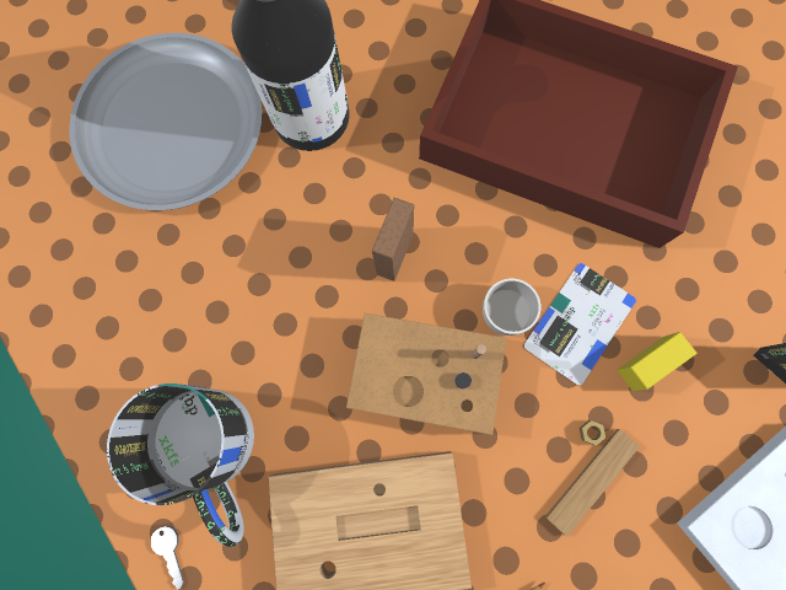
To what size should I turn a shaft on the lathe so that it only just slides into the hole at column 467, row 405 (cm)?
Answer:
1
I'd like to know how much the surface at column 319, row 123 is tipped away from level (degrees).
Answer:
90
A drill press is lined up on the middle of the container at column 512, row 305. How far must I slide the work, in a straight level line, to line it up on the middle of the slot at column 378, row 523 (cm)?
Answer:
19
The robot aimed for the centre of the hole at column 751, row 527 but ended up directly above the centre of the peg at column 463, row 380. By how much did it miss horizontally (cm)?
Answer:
23
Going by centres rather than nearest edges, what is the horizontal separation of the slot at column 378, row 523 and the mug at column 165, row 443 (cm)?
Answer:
15
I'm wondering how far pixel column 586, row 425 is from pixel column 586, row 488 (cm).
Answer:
5
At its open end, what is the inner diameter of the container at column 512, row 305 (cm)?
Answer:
4
